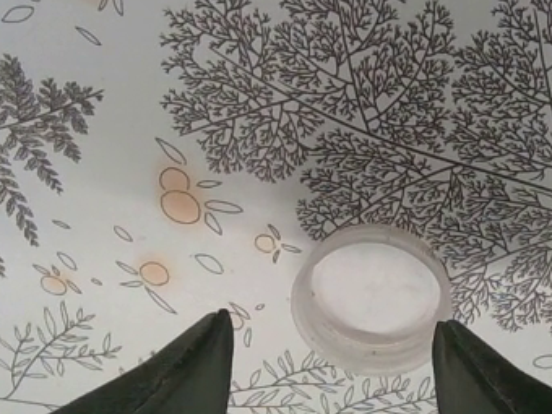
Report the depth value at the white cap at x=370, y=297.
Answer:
~6.8 in
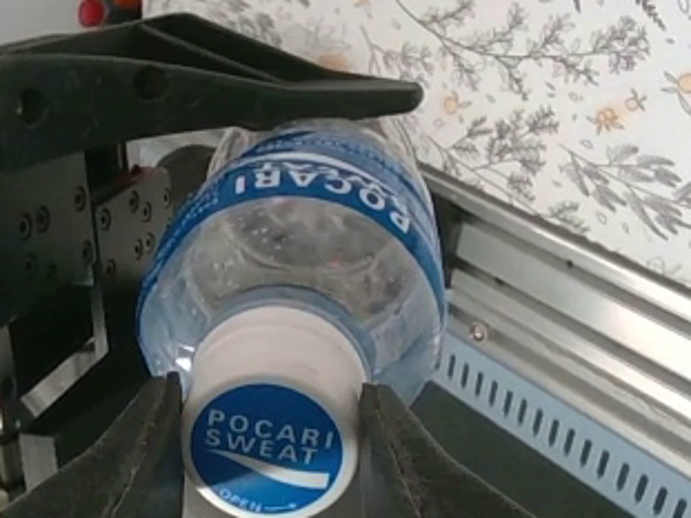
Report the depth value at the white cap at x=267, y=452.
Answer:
~5.3 in
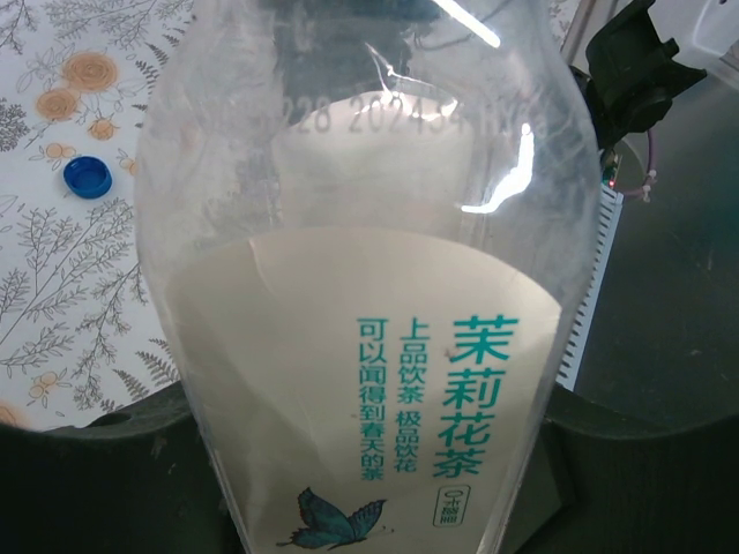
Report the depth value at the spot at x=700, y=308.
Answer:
~19.0 in
